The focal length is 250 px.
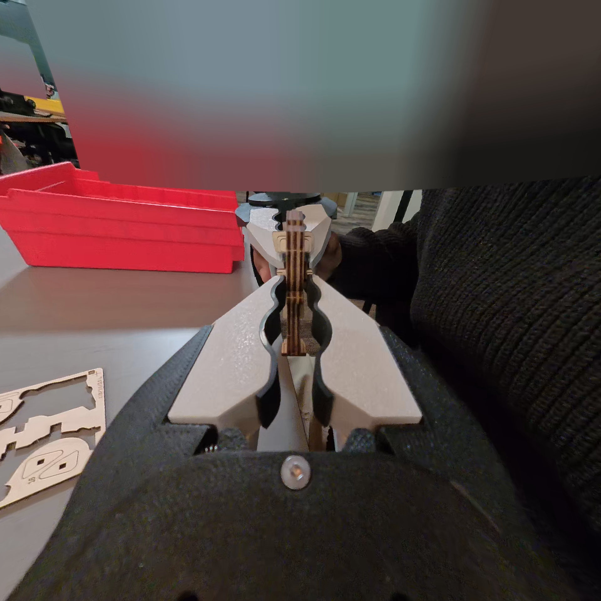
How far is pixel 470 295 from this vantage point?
16.0 cm

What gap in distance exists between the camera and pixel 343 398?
0.226ft

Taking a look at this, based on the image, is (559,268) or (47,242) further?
(47,242)

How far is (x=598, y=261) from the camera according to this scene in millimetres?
101

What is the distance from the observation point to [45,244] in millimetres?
325

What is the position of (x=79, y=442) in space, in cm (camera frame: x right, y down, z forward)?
(-15.4, 9.9, 17.6)

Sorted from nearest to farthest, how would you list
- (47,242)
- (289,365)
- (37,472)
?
(37,472) < (289,365) < (47,242)

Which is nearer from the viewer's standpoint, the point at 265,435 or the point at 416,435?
the point at 416,435

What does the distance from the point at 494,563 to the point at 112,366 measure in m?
0.282

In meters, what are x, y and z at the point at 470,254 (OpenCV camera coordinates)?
(0.112, -0.031, 0.166)

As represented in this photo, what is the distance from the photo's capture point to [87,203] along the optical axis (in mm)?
303

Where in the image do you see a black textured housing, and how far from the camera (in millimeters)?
(292,520), 44 millimeters

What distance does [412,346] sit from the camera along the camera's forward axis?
0.302 m

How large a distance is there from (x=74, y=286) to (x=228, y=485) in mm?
391

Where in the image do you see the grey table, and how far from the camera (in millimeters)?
(114, 312), 294 millimeters

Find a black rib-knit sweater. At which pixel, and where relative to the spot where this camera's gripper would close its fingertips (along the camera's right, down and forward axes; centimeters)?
(504, 325), offset (10.7, 2.8, -2.0)

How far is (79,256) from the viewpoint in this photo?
13.55 inches

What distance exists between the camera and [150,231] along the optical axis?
340 millimetres

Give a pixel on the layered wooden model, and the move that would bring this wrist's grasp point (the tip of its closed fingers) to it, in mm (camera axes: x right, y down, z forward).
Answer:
[293, 292], offset (-4, 10, -15)

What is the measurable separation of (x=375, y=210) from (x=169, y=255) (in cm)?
448.2

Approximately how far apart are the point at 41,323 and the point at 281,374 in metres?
0.254
